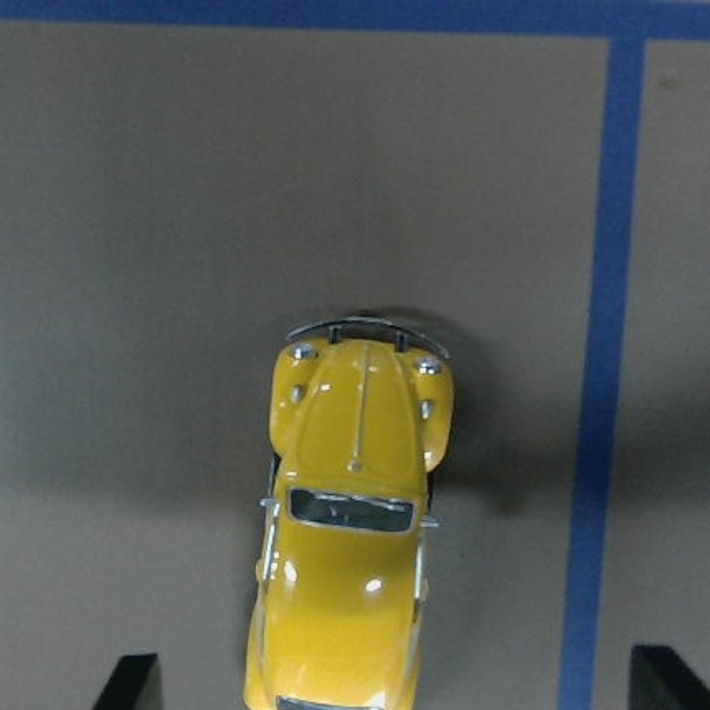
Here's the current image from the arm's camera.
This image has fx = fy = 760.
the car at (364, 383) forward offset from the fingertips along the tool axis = 3.9 centimeters.
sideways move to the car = Left: 0.4 centimeters.
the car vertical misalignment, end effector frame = Up: 5.8 centimeters.
